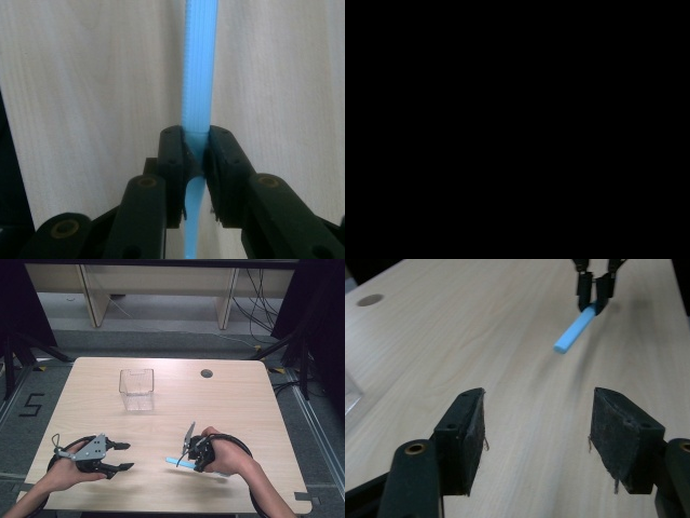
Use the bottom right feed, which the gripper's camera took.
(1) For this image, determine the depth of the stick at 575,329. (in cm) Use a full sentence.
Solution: The stick at 575,329 lies at roughly 22.7cm from the camera.
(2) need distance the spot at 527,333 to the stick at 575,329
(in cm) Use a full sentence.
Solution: The vector from the spot at 527,333 to the stick at 575,329 has a length of 8.2cm.
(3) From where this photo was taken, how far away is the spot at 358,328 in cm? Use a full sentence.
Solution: From where the picture was taken, the spot at 358,328 is about 36.4cm away.
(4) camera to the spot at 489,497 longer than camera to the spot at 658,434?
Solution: Yes
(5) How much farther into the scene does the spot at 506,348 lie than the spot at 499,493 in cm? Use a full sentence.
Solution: From the camera, the spot at 506,348 is more distant than the spot at 499,493 by 11.5cm.
